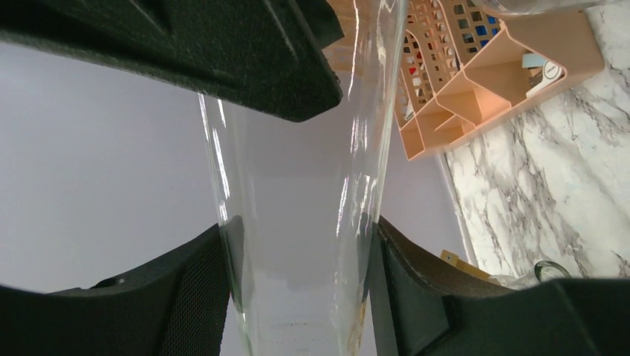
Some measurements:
What distance is the surface at column 303, row 334 from the camera at?
A) 213 mm
B) 75 mm
C) 44 mm
D) 126 mm
Answer: D
Is the surface at column 166, row 72 more distant from the camera than 29 mm?
A) No
B) Yes
Answer: B
Estimate the distance between the camera and the surface at column 279, row 89.
A) 125 mm
B) 67 mm
C) 36 mm
Answer: B
Of the two, the surface at column 445, row 37 and the surface at column 386, row 328, which one is farther back?
A) the surface at column 386, row 328
B) the surface at column 445, row 37
Answer: B
